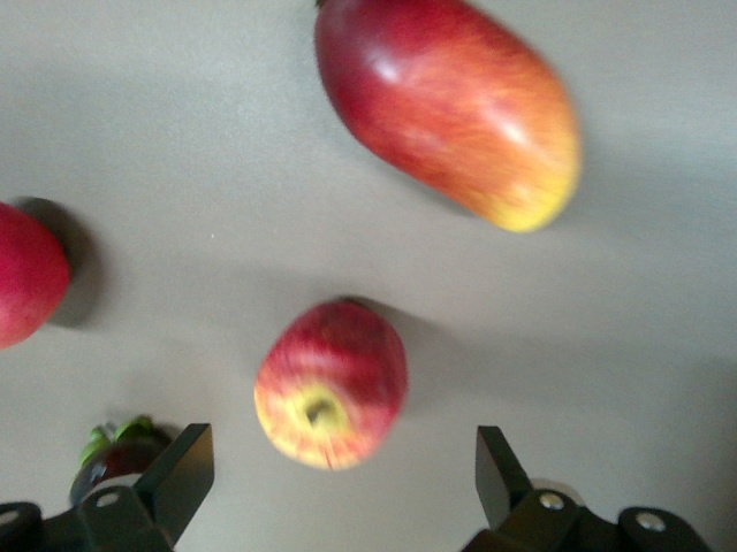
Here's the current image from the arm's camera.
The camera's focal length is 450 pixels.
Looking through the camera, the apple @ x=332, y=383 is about 18.4 cm away.
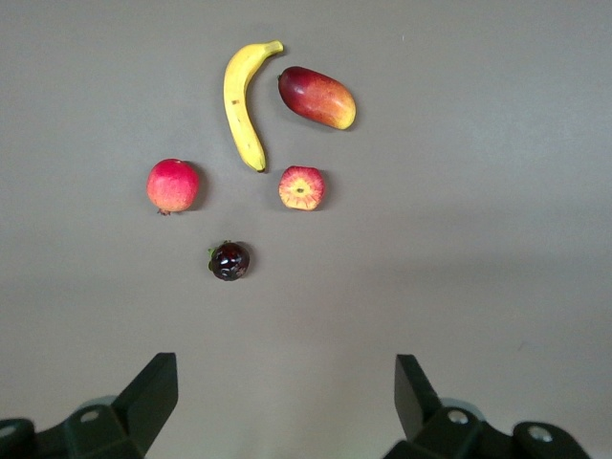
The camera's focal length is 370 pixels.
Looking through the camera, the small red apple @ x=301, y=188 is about 52.6 cm away.
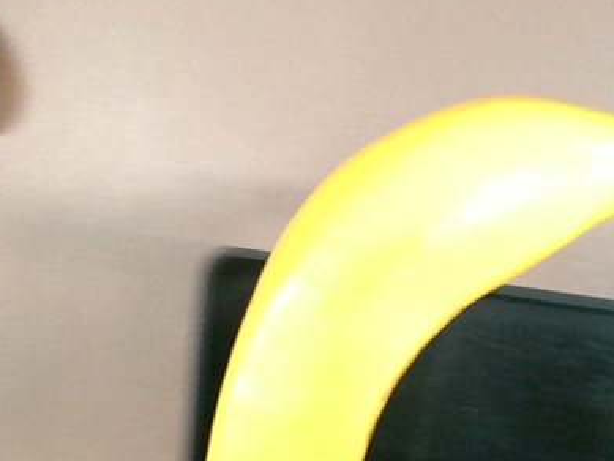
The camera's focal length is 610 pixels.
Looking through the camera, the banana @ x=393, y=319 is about 11.3 cm away.
